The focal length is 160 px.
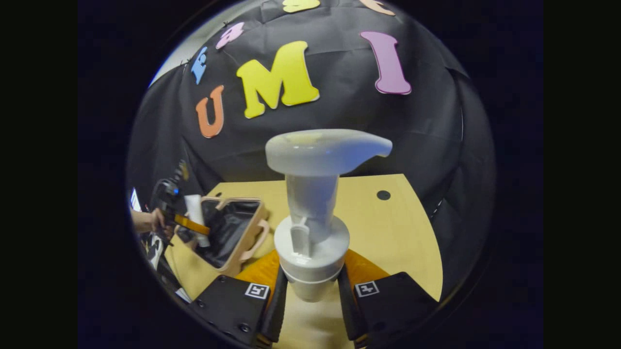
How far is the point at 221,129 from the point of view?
2.327ft

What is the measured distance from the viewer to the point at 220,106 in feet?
2.04

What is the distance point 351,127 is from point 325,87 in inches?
8.17

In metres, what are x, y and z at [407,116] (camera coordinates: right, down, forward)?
(0.390, -0.328, 0.485)

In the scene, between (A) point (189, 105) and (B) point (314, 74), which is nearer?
(B) point (314, 74)

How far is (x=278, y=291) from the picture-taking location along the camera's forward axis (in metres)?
0.08

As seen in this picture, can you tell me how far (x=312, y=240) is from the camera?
0.264ft

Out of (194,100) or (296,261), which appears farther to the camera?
(194,100)

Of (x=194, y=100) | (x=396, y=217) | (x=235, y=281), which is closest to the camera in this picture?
(x=235, y=281)

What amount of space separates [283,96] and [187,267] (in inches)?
33.97

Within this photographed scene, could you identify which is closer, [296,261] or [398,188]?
[296,261]

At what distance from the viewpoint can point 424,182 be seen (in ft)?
2.17

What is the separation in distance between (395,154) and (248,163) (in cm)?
73.7

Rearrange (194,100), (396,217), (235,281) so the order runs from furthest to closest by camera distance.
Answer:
(194,100) → (396,217) → (235,281)

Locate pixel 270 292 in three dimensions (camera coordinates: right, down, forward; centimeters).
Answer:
(-2.3, 7.0, 7.3)

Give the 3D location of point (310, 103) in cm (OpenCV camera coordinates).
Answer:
(0.6, -38.0, 53.8)

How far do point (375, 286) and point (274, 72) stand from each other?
74.4 cm

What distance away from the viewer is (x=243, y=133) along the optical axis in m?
0.70

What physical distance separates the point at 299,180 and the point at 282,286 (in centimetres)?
8.2

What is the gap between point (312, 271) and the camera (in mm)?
80

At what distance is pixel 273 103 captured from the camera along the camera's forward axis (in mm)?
569

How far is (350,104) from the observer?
1.678 feet

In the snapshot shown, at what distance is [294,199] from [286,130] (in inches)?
25.44
